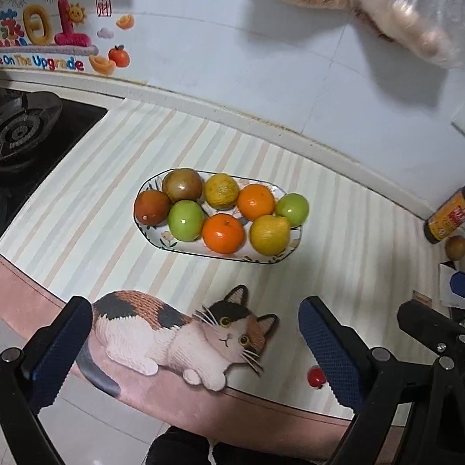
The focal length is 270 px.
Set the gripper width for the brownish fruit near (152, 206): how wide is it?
5.2 centimeters.
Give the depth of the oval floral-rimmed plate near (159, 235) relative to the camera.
41.9 centimeters.
